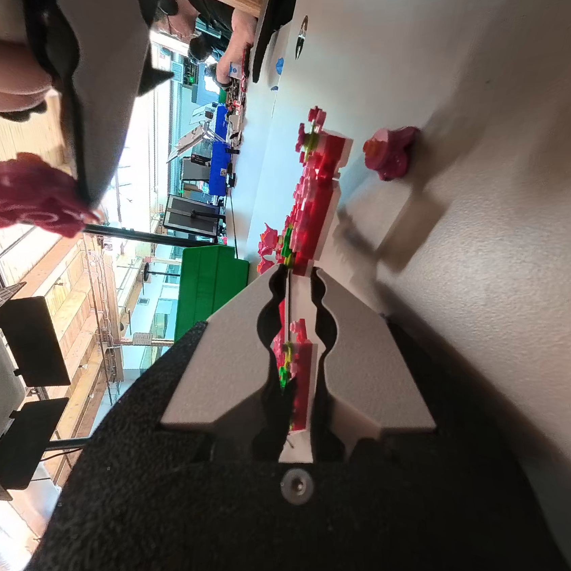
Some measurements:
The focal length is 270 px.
- the green bin at (212, 281) depth (meters): 0.430
- lens-to-point (63, 334) distance (meters): 5.109
- depth of point (275, 438) (meters): 0.160
- point (26, 529) / the green bin at (212, 281) distance (meters): 5.851
- point (355, 310) z distance from camera (meters): 0.100
- extra depth of point (26, 529) over point (548, 143) (meters): 3.674
- greater camera distance (point (136, 106), point (434, 504)): point (136, 106)
